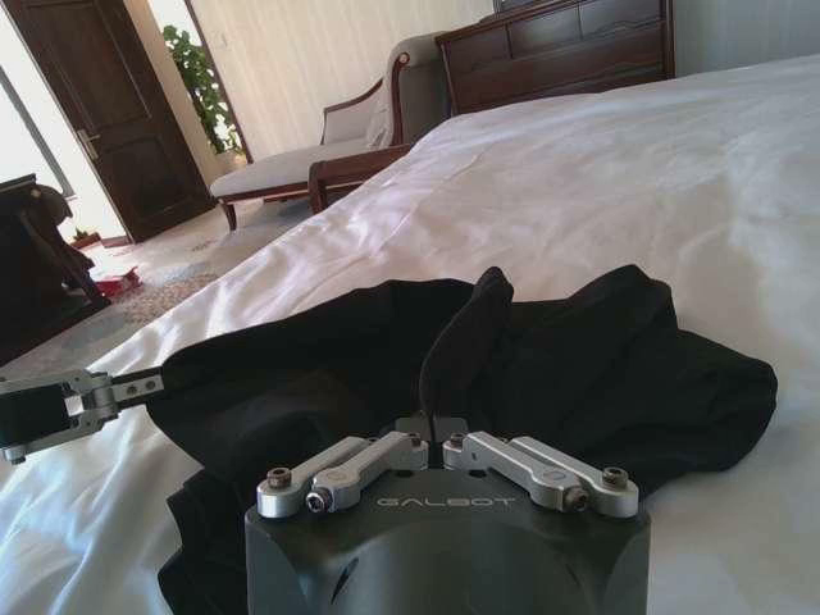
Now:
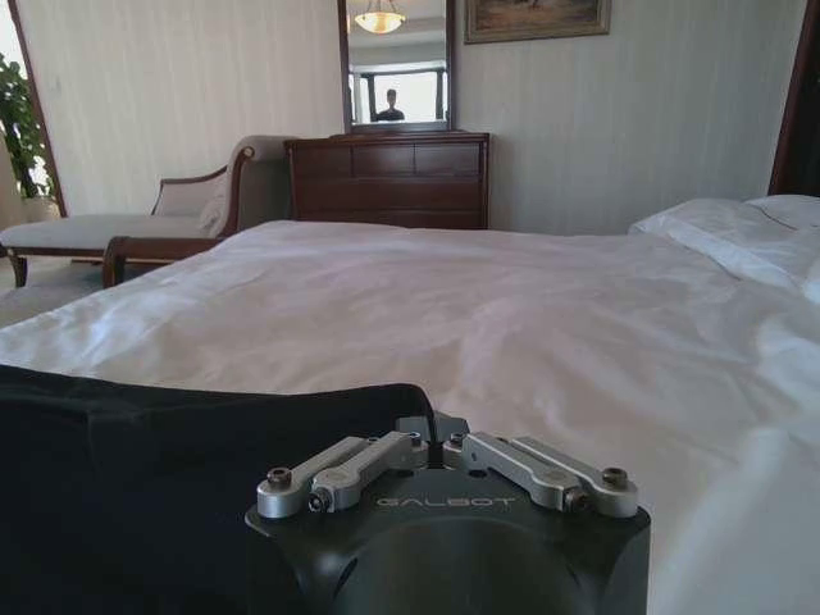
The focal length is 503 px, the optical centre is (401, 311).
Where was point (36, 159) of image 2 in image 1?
[218, 117]
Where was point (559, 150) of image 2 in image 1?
out of view
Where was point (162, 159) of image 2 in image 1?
[321, 89]
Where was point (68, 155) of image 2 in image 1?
[244, 106]
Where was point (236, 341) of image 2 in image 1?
[487, 213]
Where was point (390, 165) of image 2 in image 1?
[552, 36]
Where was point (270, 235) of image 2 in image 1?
[461, 127]
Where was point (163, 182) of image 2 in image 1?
[326, 111]
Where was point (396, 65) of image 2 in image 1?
out of view
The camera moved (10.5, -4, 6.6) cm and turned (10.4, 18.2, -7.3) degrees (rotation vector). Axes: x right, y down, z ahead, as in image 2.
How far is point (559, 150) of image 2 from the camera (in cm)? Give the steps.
In image 1: out of view, so can't triangulate
Estimated depth ~ 298.9 cm
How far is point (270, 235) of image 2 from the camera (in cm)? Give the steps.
In image 1: (461, 127)
Lens distortion: small
Without the rotation = (461, 127) rotated by (-10.4, -18.2, 7.3) degrees = (317, 223)
Parallax in x = 317 - 270 = 47 px
Pixels from centre = 317 - 401 = -84 px
Depth = (focal length * move right - pixels from centre * move ahead) / parallax = (503 * 10.5 - (-84) * 6.6) / 47 = (5281.5 - (-554.4)) / 47 = 5835.9 / 47 = 124.2 cm
